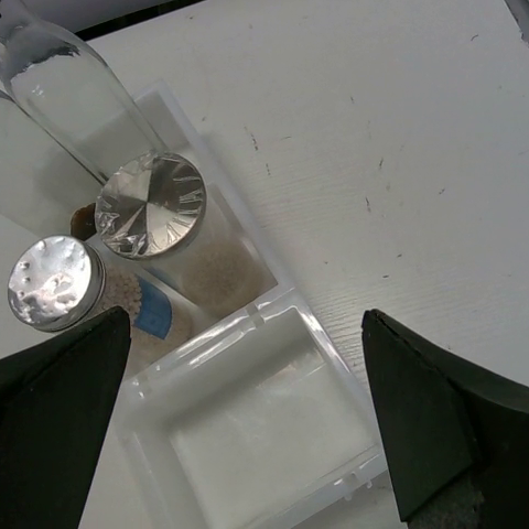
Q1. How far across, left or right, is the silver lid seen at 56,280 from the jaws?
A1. It's 4.6 inches to the left.

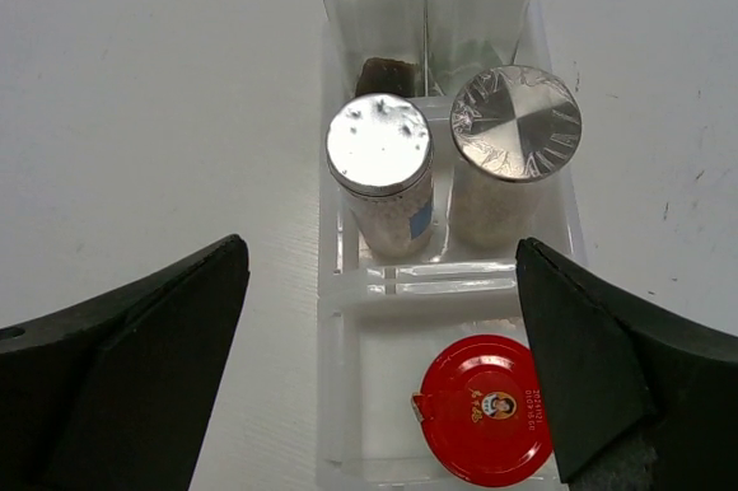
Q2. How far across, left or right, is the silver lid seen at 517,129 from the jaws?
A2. It's 2.6 inches to the right.

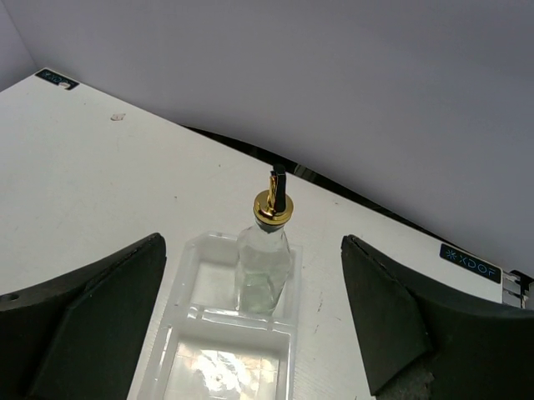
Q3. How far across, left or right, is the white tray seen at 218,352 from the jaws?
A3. It's 2.4 inches to the left.

